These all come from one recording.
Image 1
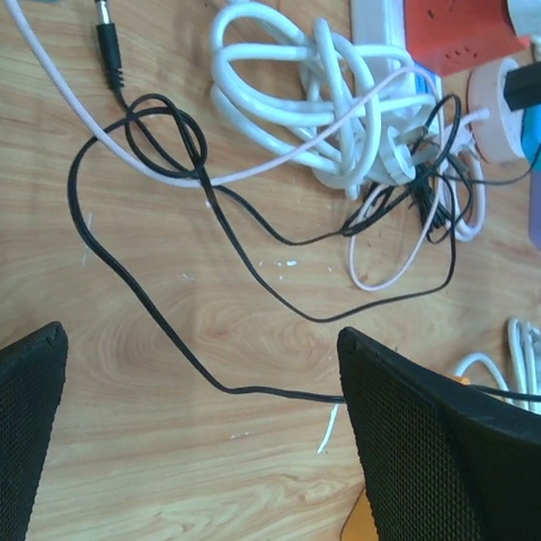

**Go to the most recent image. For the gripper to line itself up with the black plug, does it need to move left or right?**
left

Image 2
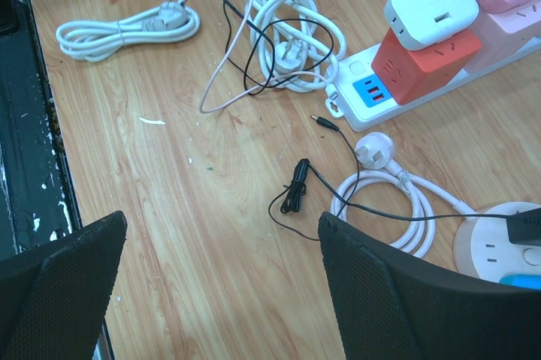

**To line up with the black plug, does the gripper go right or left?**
right

